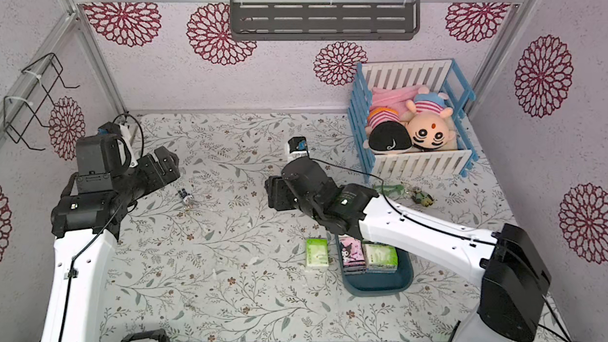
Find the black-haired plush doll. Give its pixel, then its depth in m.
(388, 134), 1.016 m
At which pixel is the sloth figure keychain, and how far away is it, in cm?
(424, 198), 100.9 cm
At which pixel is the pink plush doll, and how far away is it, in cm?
(390, 103), 113.9 cm
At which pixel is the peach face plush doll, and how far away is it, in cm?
(427, 116), 104.2 cm
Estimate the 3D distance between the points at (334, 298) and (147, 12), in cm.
89.0
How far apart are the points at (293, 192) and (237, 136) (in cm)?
57.2
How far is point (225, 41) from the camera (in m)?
1.082
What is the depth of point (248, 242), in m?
0.945
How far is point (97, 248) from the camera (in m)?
0.462
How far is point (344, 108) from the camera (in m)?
1.274
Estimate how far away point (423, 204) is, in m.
1.004
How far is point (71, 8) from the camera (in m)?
0.959
